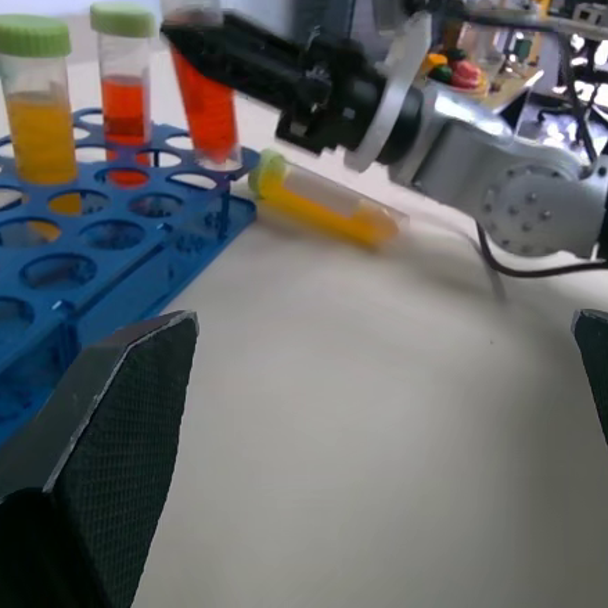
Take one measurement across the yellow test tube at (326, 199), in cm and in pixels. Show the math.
Actual size ≈ 3.6 cm
Edges: (312, 228), (335, 182)
Size in pixels = √((335 - 312)² + (228 - 182)²) = 51 px
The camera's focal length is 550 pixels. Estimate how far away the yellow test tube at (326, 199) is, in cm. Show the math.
Depth = focal length × actual size / size in pixels = 550 × 3.6 / 51 = 38.8 cm
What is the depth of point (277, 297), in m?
0.310
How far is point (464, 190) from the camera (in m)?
0.318
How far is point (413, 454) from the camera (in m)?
0.232
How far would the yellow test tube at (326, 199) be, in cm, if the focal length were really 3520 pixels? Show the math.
Depth = focal length × actual size / size in pixels = 3520 × 3.6 / 51 = 248.5 cm
